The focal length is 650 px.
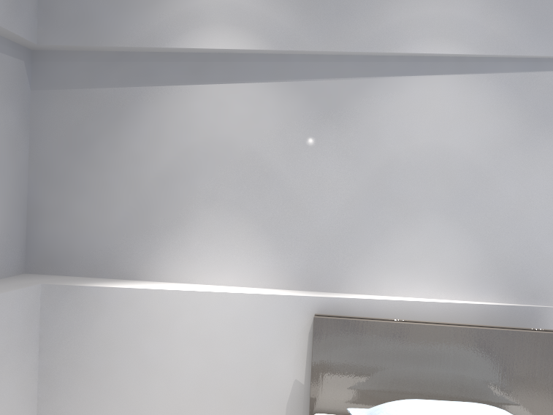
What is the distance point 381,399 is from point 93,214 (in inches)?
62.9

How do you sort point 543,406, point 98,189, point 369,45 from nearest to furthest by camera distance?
point 543,406 → point 369,45 → point 98,189

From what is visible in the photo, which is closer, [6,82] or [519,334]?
[519,334]

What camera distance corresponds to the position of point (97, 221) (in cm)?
314

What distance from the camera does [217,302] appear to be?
288cm

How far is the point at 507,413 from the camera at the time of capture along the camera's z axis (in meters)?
2.42

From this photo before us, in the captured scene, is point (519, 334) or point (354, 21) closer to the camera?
point (519, 334)

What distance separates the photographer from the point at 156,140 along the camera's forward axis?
3.10 metres

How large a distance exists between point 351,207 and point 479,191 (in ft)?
1.89

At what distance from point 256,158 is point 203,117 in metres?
0.32

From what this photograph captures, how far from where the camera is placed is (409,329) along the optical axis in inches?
109

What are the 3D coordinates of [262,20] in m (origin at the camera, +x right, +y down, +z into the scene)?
(-0.06, -0.85, 2.95)

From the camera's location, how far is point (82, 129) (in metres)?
3.14

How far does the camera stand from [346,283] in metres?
3.00

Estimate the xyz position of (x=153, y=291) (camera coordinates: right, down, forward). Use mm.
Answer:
(-552, 374, 2885)

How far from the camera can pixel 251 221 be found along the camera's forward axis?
3.05 meters

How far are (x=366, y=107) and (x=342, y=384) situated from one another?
1241mm

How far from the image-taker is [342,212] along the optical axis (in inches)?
118

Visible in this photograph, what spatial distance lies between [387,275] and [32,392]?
5.50ft

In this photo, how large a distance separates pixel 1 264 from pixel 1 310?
0.44 metres

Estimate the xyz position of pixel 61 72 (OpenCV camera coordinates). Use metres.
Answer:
(-1.05, -0.66, 3.15)

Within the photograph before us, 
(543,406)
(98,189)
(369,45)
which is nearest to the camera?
(543,406)

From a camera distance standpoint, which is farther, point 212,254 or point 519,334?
point 212,254
